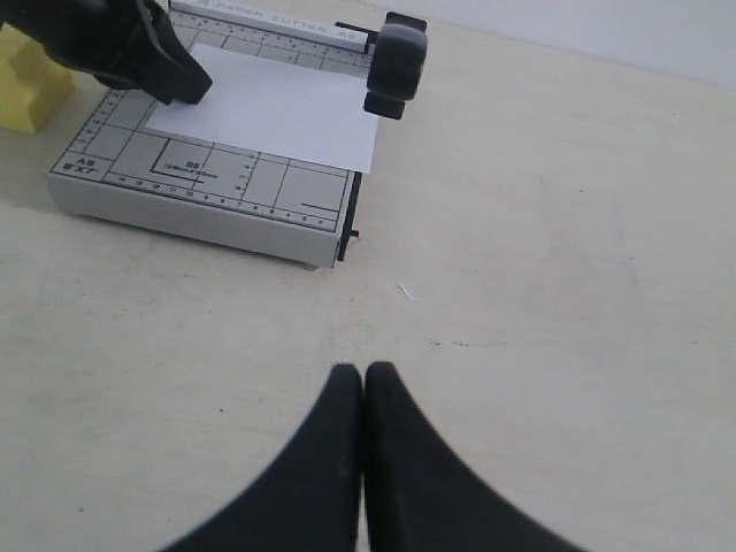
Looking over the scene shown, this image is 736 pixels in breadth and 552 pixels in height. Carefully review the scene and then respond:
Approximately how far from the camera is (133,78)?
1.091ft

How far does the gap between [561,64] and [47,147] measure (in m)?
0.483

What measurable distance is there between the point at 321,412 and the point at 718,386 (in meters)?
0.358

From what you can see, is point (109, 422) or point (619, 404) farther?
point (619, 404)

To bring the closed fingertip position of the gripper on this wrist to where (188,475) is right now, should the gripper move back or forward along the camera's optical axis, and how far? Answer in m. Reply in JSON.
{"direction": "forward", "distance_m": 0.156}

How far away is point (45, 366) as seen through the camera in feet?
0.984

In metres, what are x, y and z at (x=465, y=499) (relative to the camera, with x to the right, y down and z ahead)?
(0.012, 0.031, 0.070)

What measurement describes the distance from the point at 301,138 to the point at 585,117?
0.294m

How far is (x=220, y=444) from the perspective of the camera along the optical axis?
0.288 m

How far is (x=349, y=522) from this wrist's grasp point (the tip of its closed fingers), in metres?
0.055

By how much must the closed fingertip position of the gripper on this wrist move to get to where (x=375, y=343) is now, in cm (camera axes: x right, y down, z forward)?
(0.6, 2.4, 22.0)

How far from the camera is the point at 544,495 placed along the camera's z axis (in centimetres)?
29.9

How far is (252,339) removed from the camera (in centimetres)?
32.9

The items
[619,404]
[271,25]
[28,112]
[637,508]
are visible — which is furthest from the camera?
[271,25]

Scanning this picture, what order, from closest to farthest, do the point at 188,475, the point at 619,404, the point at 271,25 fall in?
the point at 188,475 < the point at 619,404 < the point at 271,25

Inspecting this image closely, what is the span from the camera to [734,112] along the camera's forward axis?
589 millimetres

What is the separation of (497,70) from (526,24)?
0.260 ft

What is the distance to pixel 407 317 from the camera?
1.169 ft

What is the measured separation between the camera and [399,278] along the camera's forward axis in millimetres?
375

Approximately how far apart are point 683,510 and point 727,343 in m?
0.133

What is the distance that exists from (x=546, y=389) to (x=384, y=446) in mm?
281

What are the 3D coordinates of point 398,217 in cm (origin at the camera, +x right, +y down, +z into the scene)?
(2.3, -2.4, 41.2)

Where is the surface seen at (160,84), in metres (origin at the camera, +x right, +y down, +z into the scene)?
(-0.125, -0.101, 0.347)

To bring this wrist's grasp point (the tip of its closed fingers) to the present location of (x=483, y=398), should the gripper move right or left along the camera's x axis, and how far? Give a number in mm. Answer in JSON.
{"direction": "right", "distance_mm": 68}

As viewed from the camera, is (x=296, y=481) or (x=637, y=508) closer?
(x=296, y=481)

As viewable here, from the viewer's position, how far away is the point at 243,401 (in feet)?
0.998

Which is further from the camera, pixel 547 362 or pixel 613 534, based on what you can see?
pixel 547 362
